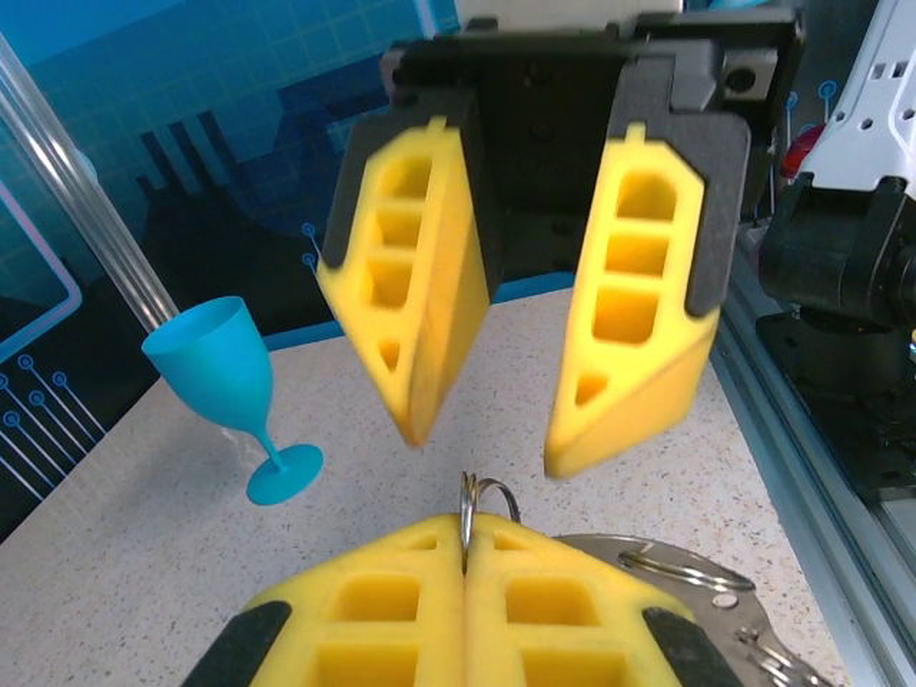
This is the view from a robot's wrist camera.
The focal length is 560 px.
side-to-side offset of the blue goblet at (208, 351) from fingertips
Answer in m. Best guess: 0.189 m left.
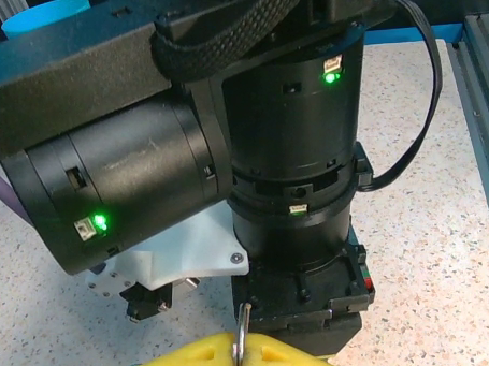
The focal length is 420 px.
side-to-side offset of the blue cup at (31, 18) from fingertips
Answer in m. Best guess: 0.204 m left.
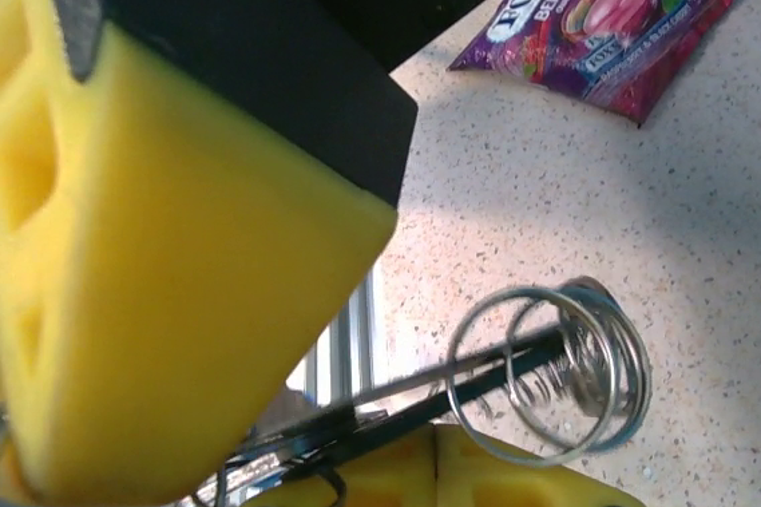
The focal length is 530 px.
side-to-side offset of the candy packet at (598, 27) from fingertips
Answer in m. Best guess: 0.109 m right.
